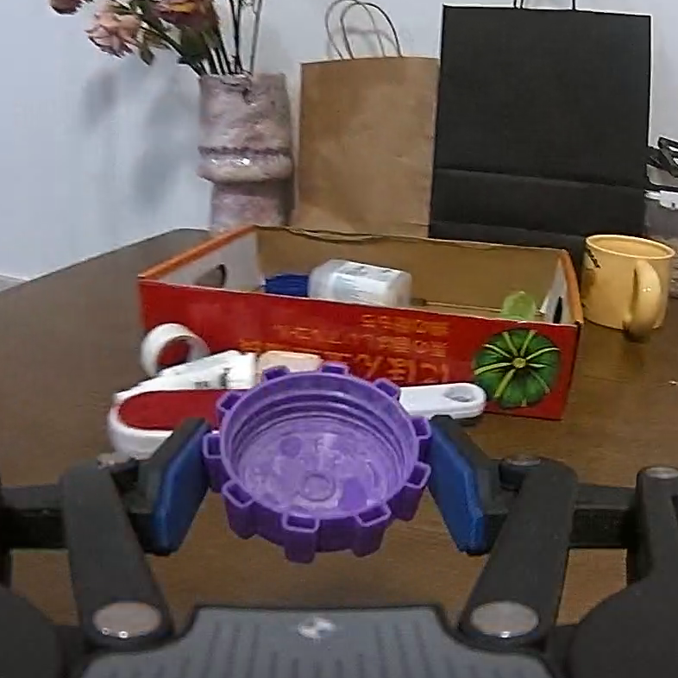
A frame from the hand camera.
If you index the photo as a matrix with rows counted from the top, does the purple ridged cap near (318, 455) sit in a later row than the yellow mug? yes
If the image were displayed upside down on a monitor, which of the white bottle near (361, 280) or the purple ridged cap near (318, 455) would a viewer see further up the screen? the purple ridged cap
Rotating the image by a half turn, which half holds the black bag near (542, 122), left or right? left
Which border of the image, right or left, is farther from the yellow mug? left
